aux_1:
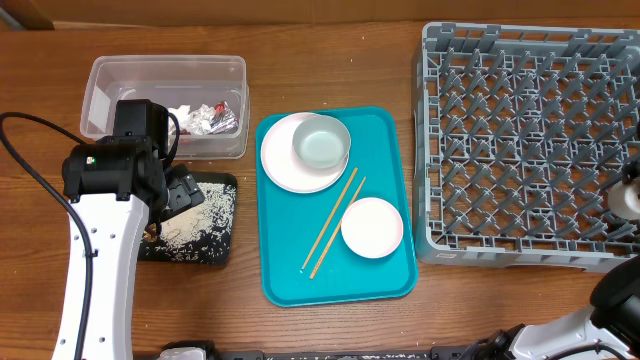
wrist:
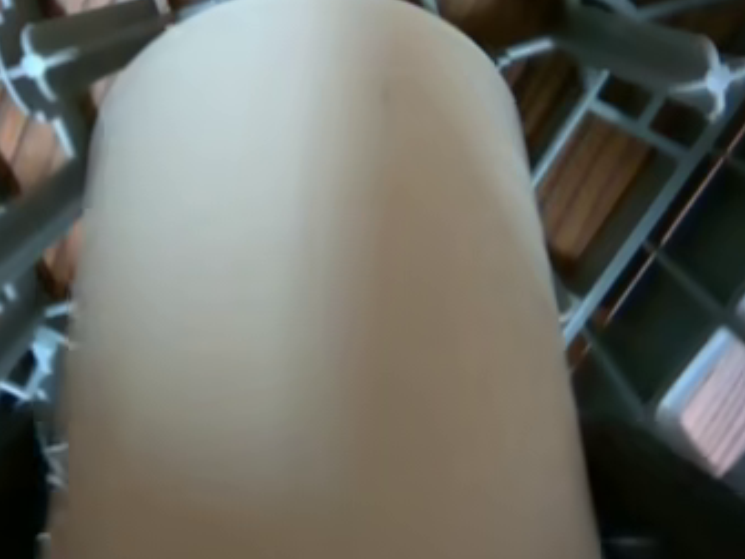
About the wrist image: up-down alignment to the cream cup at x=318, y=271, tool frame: 3 cm up.
